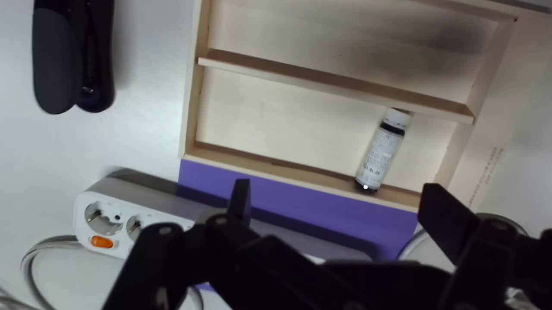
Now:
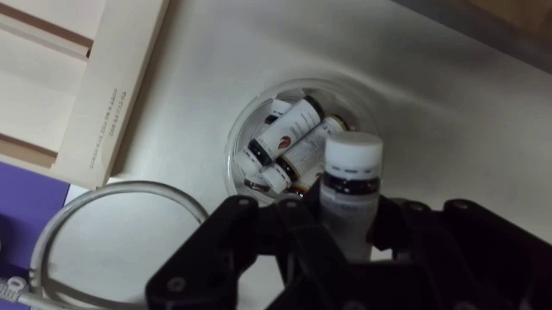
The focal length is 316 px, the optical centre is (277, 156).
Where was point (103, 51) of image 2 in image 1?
[488, 118]
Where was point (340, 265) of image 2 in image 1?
on the gripper
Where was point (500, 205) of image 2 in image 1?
out of view
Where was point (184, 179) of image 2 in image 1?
[515, 202]
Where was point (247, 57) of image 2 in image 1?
out of view
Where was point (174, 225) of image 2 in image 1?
hidden
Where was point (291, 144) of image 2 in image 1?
out of view
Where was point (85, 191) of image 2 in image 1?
hidden
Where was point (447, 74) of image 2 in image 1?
out of view
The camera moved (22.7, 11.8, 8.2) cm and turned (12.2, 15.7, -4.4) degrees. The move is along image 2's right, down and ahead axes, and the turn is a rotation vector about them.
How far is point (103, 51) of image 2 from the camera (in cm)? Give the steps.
In image 1: (488, 118)
Lens distortion: small
Without the rotation = (488, 118) rotated by (-12.2, -15.7, 4.4) degrees = (380, 198)
Parallax in x = 380 − 103 = 277 px
Pixels from centre = 380 − 277 = 103 px
Depth = (focal length × move right − pixels from centre × move ahead) / parallax = (316 × 22.7 − 103 × 8.2) / 277 = (7173.2 − 844.6) / 277 = 6328.6 / 277 = 22.8 cm
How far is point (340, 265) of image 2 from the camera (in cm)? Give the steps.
In image 1: it moves with the camera, so can't triangulate
Depth by eye ≈ 8.6 cm
